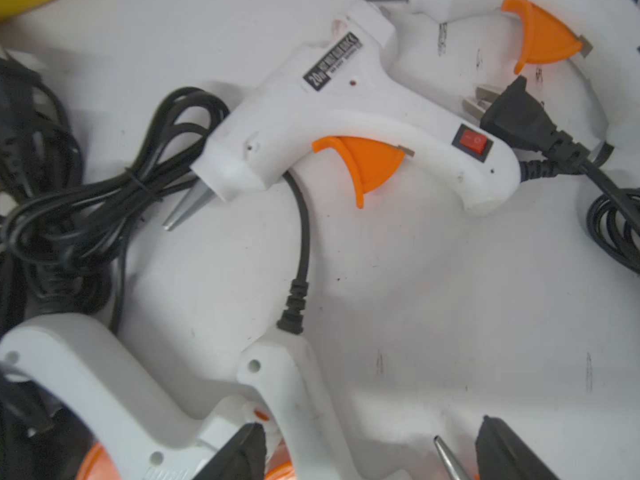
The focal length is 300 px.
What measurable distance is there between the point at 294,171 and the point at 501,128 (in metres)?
0.10

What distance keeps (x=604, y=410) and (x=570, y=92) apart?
0.14 m

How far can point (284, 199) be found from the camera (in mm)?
148

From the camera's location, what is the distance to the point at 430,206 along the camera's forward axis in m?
0.14

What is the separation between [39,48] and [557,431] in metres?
0.31

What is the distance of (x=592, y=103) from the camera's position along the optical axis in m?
0.14

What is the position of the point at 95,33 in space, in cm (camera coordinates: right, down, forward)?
(-11.4, -9.8, 17.0)

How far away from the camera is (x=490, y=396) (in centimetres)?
12.7

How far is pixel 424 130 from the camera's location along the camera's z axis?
0.406ft

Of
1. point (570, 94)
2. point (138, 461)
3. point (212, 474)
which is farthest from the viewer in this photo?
point (570, 94)

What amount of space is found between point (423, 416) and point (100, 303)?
6.12 inches

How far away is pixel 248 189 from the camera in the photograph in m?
0.14

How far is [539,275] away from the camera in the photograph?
0.13 metres

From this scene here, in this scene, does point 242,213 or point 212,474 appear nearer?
point 212,474

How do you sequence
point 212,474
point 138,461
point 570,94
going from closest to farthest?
point 212,474 → point 138,461 → point 570,94

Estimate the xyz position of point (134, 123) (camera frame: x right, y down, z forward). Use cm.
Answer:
(-9.1, -5.3, 16.1)

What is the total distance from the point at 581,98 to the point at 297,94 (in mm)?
141

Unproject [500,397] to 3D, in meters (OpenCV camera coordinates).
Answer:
(0.083, 0.068, 0.127)

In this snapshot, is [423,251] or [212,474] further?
[423,251]

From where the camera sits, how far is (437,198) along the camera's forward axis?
14.3 centimetres

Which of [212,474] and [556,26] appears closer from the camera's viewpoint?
[212,474]

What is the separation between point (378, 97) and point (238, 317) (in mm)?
111

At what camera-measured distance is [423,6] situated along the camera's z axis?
0.15m
